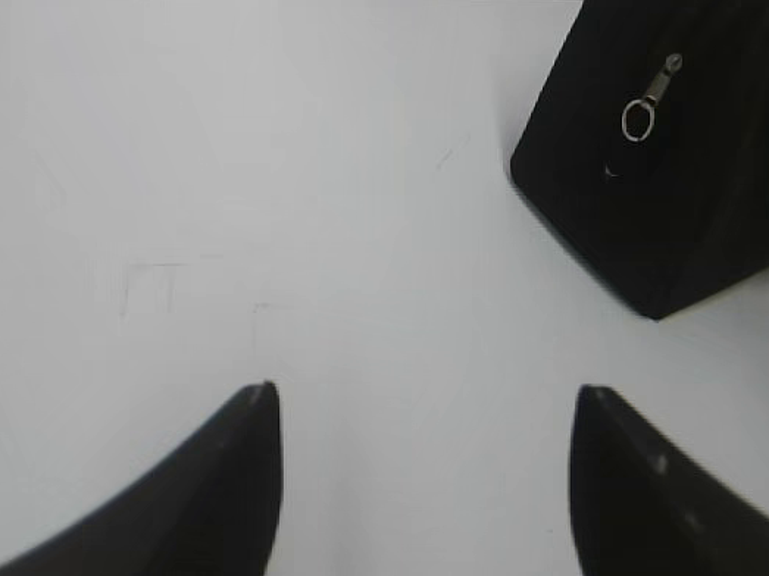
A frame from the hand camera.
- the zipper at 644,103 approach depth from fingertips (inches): 11
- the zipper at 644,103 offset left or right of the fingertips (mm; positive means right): 113
